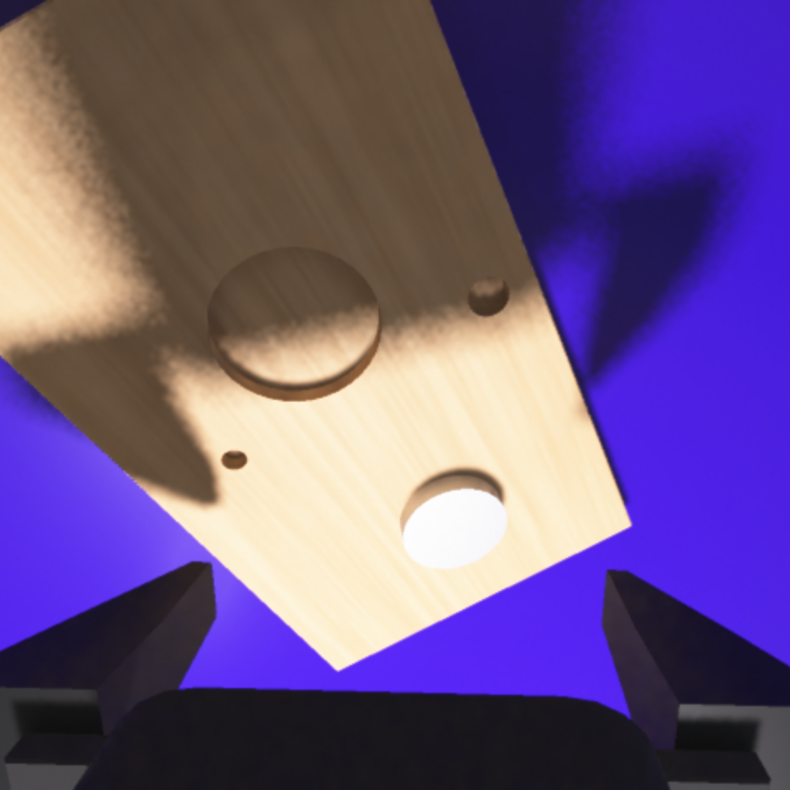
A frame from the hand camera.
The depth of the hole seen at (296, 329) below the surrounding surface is 0.005 meters.
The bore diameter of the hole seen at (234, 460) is 0.006 meters.
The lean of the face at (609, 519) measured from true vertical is 90 deg.
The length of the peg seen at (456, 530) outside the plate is 0.006 meters.
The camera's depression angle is 56 deg.
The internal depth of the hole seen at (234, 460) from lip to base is 0.005 meters.
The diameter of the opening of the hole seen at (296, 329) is 0.039 meters.
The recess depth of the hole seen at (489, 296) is 0.005 meters.
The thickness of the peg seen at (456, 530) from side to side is 0.031 meters.
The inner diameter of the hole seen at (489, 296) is 0.010 meters.
